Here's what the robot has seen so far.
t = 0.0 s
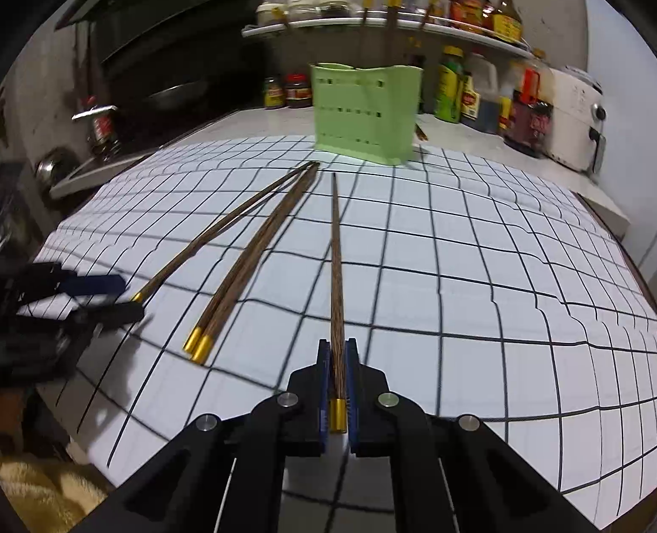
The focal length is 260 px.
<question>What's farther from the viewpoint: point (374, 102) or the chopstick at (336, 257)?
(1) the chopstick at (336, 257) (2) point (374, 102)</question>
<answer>(2) point (374, 102)</answer>
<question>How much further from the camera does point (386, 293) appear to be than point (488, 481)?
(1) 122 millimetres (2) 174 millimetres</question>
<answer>(1) 122 millimetres</answer>
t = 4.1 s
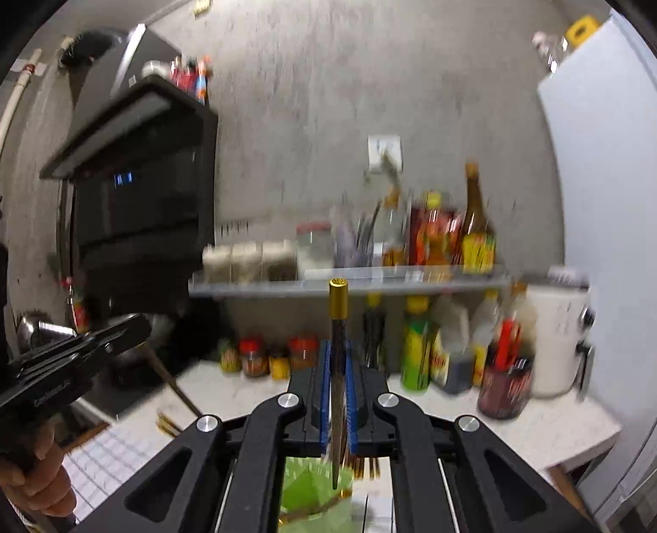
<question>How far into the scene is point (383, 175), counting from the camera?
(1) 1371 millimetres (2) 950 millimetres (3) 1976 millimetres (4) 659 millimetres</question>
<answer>(4) 659 millimetres</answer>
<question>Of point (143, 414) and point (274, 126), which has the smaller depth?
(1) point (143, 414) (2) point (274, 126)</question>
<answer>(1) point (143, 414)</answer>
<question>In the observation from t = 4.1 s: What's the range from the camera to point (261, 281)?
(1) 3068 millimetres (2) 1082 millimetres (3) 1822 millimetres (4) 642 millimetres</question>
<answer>(4) 642 millimetres</answer>
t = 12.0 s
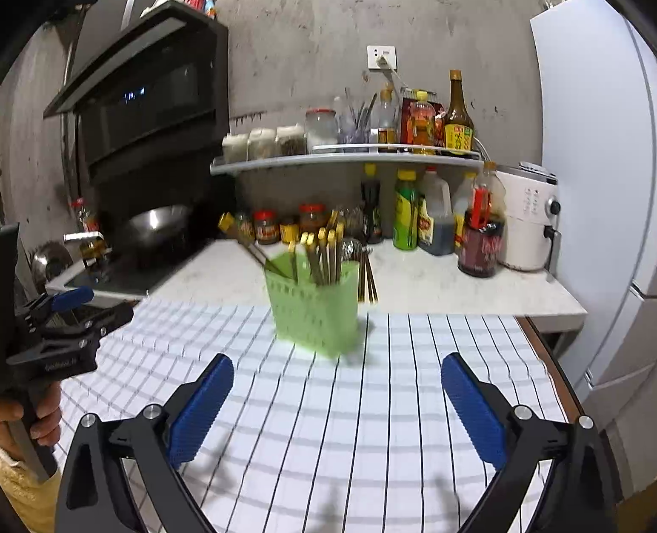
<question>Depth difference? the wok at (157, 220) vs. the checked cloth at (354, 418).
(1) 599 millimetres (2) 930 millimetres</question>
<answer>(1) 599 millimetres</answer>
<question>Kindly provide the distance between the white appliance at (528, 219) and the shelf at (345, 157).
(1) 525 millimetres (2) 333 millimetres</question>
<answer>(1) 525 millimetres</answer>
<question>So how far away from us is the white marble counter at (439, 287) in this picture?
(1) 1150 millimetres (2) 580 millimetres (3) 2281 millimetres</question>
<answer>(2) 580 millimetres</answer>
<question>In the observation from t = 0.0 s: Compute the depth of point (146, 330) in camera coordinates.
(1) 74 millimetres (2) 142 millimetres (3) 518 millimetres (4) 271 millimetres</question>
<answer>(2) 142 millimetres</answer>
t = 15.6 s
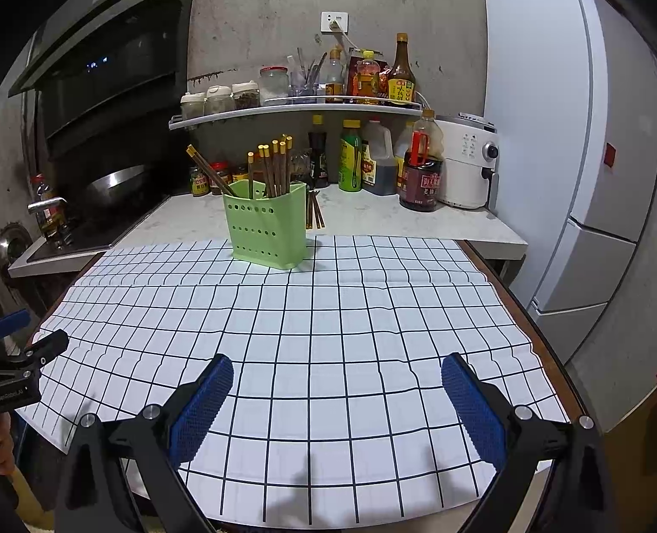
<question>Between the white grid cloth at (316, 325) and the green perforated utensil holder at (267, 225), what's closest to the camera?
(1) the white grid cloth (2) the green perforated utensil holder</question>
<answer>(1) the white grid cloth</answer>
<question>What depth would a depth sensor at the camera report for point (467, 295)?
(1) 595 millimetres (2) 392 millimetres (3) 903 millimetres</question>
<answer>(2) 392 millimetres</answer>
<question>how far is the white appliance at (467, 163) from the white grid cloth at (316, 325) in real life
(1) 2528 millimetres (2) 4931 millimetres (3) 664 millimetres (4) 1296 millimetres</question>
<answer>(3) 664 millimetres</answer>
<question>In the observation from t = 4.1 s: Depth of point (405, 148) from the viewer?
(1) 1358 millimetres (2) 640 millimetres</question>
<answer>(2) 640 millimetres</answer>
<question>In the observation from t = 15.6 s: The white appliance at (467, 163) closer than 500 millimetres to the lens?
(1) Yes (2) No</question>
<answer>(2) No</answer>
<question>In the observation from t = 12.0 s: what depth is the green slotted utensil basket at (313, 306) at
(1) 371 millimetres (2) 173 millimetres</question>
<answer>(1) 371 millimetres</answer>
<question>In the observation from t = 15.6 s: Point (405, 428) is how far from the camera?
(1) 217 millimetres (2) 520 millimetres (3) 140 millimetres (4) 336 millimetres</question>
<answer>(1) 217 millimetres</answer>
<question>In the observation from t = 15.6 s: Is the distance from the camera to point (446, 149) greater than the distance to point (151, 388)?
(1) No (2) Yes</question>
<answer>(2) Yes</answer>
